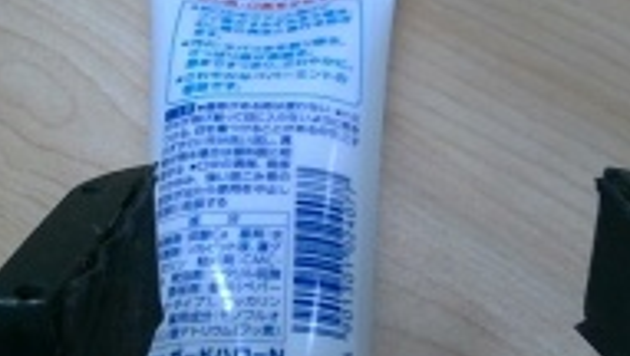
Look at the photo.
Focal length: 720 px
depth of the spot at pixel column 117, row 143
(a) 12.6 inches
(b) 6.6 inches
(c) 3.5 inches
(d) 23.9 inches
b
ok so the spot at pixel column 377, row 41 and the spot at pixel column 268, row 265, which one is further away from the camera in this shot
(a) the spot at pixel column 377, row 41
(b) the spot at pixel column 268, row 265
a
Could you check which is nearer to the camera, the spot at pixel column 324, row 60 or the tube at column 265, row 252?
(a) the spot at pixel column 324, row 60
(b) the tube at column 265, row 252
b
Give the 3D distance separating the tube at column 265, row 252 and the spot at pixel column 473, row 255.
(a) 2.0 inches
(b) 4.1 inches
a
